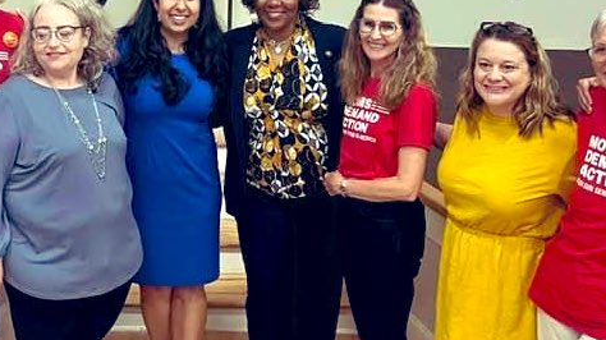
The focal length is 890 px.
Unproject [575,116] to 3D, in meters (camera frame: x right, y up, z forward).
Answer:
(0.61, 0.12, 2.06)

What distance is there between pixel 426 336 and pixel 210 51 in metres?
1.39

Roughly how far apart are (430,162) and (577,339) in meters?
1.66

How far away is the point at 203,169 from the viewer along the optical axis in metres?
2.47

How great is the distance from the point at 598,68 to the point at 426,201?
1184 mm

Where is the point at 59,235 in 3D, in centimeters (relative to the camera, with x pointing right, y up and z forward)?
(-58, -16, 210)

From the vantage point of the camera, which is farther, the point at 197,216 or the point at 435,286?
the point at 435,286

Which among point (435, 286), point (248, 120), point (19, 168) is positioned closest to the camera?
point (19, 168)

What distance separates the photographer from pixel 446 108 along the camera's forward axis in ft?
14.8

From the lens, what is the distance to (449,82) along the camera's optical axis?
220 inches

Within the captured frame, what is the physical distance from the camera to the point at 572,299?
190 centimetres

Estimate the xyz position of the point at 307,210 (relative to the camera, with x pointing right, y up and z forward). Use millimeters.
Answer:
(11, -112, 2491)

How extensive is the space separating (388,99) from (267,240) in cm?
56

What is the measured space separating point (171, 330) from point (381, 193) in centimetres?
86

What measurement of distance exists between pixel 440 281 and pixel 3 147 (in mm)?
1116

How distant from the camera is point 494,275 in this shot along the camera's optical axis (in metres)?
2.10

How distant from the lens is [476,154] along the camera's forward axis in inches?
82.2

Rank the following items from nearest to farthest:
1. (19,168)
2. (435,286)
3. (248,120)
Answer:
(19,168) → (248,120) → (435,286)

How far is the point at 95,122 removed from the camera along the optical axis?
2.15 metres

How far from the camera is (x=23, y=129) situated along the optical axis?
6.70ft

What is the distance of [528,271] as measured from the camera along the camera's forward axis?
2.08m

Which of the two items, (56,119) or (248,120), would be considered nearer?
(56,119)
